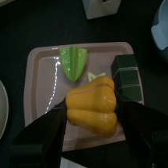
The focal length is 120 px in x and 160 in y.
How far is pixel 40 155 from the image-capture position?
0.07 metres

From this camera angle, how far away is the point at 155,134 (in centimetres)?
7.1

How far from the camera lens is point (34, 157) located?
71 mm

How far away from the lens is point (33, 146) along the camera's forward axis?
0.07m

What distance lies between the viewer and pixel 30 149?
0.234 ft
